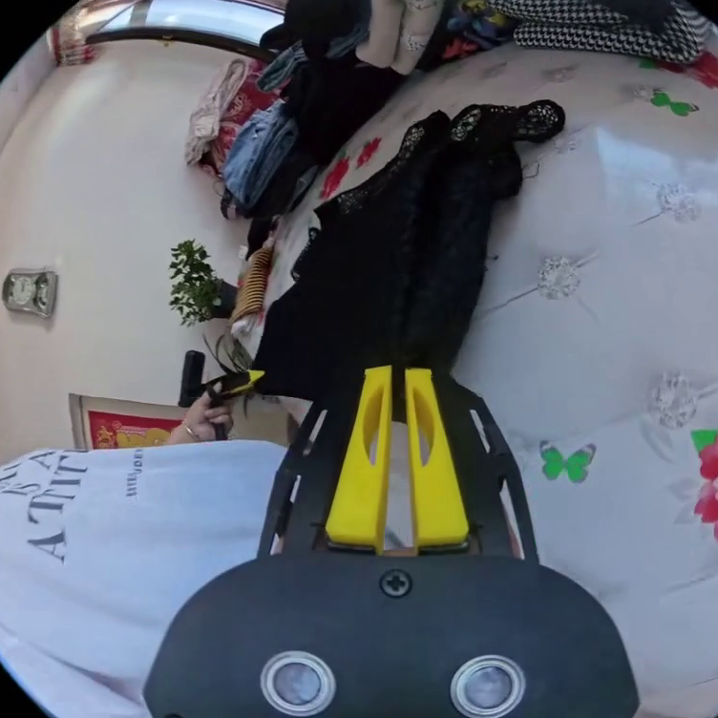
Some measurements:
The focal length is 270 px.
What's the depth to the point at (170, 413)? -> The camera is separated from the point at (170, 413) by 1.84 m.
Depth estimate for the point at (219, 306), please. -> From the look of it, the point at (219, 306) is 1.29 m from the camera.
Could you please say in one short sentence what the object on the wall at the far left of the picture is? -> It is a clock with a silvery frame.
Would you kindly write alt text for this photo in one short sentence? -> A gripper with yellow fingers reaches toward a black lace-trimmed garment on a floral-patterned surface.
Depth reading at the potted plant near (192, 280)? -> In this image, the depth of the potted plant near (192, 280) is roughly 1.27 m.
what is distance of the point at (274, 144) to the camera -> From the lens, the point at (274, 144) is about 0.68 m away.
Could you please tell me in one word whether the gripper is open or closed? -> Open
